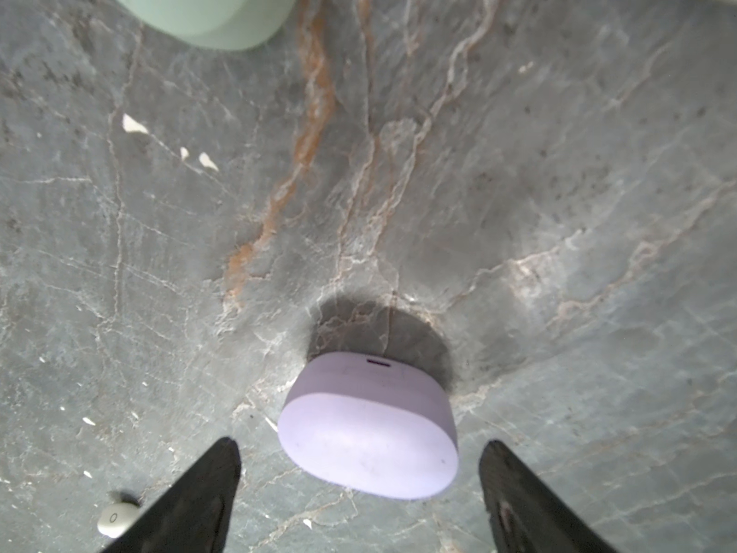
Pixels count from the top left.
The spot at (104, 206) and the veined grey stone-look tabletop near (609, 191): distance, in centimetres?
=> The distance is about 15.7 cm.
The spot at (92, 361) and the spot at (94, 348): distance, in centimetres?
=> The distance is about 0.9 cm.
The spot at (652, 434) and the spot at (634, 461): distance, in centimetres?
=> The distance is about 1.4 cm.
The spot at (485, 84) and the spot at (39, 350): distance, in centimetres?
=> The distance is about 21.1 cm.
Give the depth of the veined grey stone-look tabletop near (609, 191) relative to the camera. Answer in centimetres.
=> About 8.2 cm.
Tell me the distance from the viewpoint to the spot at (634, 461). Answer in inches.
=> Depth: 4.6 in.
